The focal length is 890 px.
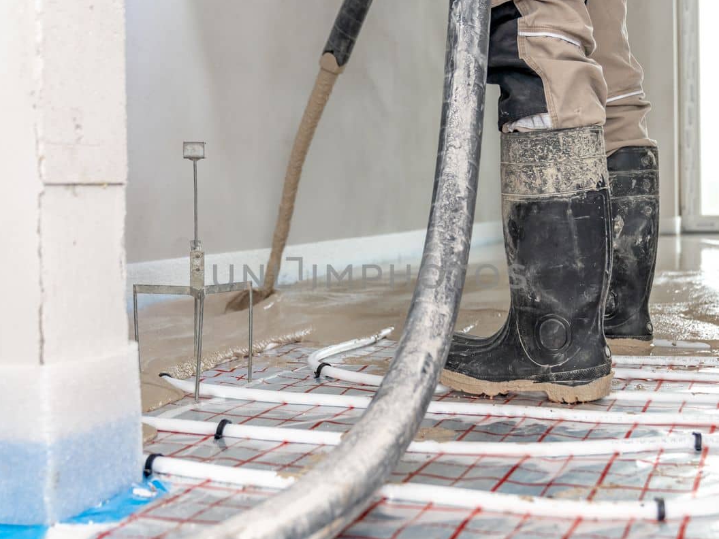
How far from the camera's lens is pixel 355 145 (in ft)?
13.4

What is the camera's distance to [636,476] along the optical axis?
1.07 m

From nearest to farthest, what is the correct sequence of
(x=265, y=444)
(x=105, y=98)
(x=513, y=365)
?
(x=105, y=98) < (x=265, y=444) < (x=513, y=365)

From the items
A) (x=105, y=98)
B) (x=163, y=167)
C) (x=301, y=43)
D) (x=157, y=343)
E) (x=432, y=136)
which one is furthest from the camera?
(x=432, y=136)

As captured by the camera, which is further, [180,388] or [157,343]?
[157,343]

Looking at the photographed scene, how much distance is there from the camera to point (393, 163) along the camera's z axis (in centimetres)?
452

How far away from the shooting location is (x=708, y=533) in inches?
34.9

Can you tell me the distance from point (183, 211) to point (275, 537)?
2320mm

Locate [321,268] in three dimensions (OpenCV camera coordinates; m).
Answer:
(-0.16, 0.00, 3.79)

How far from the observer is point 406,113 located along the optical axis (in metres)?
4.66

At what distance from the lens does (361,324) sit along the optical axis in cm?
229

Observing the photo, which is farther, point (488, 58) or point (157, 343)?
point (157, 343)

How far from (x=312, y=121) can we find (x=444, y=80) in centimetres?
147

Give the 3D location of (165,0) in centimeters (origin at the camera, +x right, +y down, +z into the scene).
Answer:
(-61, -85, 283)

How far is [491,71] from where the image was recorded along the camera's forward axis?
4.82 ft

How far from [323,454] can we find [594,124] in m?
0.68

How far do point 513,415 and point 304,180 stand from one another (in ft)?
7.94

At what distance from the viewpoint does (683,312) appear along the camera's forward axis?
8.04 ft

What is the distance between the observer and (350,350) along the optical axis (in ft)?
6.26

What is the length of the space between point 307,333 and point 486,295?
0.97 metres

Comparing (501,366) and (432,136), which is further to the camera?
(432,136)

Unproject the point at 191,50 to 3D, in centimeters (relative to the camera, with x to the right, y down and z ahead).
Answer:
(-55, -72, 296)

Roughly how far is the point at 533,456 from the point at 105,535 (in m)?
0.53
